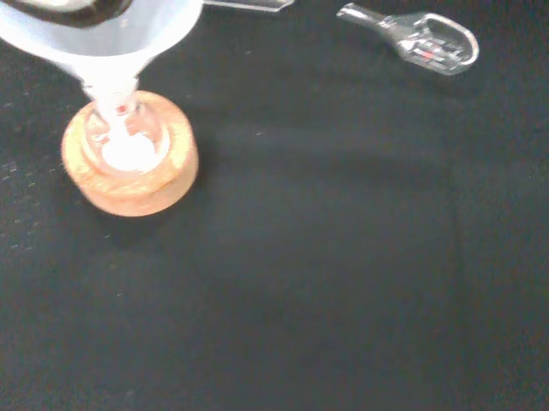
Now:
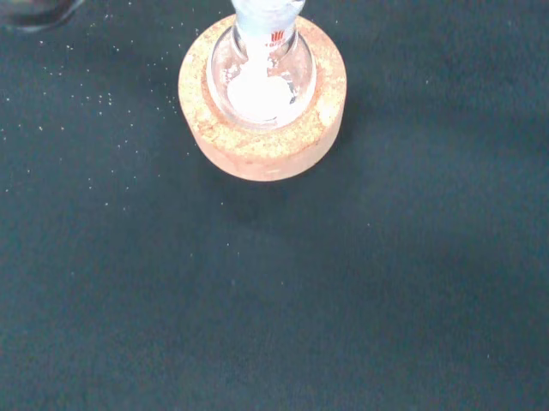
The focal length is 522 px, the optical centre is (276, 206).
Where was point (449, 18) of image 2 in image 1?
[273, 87]
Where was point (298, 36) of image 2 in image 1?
[144, 107]
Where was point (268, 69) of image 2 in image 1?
[127, 132]
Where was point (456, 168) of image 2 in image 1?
[283, 193]
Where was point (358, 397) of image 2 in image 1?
[217, 367]
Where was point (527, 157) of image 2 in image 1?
[332, 181]
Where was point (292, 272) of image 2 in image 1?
[164, 281]
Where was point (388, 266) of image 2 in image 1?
[236, 268]
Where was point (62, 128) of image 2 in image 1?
out of view
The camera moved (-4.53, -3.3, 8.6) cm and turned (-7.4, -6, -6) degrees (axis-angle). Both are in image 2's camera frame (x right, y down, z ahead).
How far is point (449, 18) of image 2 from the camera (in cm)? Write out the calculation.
Match in image 1: (273, 87)
Lens distortion: small
Without the rotation = (273, 87) rotated by (7.4, 6, 6) degrees = (345, 16)
Disparity in x = 345 - 449 = -104 px
Pixels from centre = 345 - 276 = 69 px
Depth = (focal length · move right - pixels from centre · move ahead) / disparity = (522 · (-4.53) - 69 · 8.6) / (-104) = (-2364.66 - 593.4) / (-104) = -2958.06 / (-104) = 28.4 cm
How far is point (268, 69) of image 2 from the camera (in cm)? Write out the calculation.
Match in image 1: (127, 132)
Lens distortion: small
Without the rotation = (127, 132) rotated by (7.4, 6, 6) degrees = (193, 52)
Disparity in x = 193 - 268 = -75 px
Pixels from centre = 193 - 276 = -83 px
Depth = (focal length · move right - pixels from centre · move ahead) / disparity = (522 · (-4.53) - (-83) · 8.6) / (-75) = (-2364.66 - (-713.8)) / (-75) = -1650.86 / (-75) = 22.0 cm
